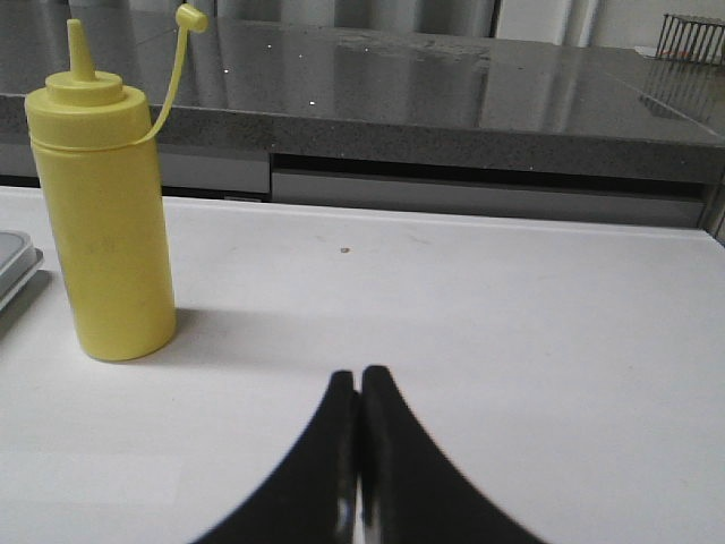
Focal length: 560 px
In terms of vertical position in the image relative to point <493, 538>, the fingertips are further up.
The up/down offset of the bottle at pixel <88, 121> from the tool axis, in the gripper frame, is 3.6 cm up.
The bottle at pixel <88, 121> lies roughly 24.3 cm from the fingertips.
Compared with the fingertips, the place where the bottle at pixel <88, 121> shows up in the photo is higher.
